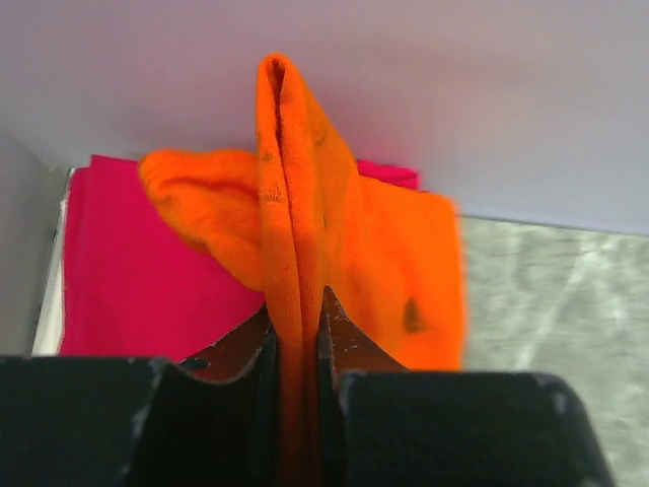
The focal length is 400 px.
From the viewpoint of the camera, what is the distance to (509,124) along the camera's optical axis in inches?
8.61

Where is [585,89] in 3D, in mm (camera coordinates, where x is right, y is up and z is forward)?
(126, 75, 188)

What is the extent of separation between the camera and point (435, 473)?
2.9 cm

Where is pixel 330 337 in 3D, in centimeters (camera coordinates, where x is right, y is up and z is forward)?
(0.2, -2.1, 9.2)

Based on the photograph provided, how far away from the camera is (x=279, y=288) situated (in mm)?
107

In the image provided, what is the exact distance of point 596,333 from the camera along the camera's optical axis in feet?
1.136

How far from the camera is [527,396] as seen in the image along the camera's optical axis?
1.27 inches

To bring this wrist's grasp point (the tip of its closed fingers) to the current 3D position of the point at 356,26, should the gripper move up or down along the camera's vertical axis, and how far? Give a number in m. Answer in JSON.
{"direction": "up", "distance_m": 0.106}

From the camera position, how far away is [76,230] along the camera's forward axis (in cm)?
23.4

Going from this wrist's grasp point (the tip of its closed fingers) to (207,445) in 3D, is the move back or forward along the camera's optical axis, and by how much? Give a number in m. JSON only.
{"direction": "back", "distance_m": 0.098}

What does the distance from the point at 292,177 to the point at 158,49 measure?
4.25 inches

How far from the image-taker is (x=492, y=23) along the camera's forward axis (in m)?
0.154

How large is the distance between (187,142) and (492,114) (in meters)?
0.184

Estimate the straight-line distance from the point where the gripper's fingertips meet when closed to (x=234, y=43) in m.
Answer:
0.112

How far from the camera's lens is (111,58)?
181mm

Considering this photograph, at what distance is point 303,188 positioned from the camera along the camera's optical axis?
117mm

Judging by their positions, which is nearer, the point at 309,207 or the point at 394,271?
the point at 309,207

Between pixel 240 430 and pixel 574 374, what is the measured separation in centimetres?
36.6

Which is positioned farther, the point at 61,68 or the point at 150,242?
the point at 150,242

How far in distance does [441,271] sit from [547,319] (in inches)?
6.12

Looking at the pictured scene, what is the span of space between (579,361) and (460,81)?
0.279 metres

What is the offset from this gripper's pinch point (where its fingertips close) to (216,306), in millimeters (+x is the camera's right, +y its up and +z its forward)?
(-59, -19, 91)

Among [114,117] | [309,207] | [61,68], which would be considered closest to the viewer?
[309,207]

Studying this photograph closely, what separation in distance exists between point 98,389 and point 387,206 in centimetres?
22.5

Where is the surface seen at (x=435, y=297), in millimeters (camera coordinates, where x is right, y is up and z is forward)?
(71, -32, 249)

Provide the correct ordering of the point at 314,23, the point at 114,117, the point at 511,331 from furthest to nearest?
the point at 511,331 → the point at 114,117 → the point at 314,23

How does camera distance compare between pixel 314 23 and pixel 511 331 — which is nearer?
pixel 314 23
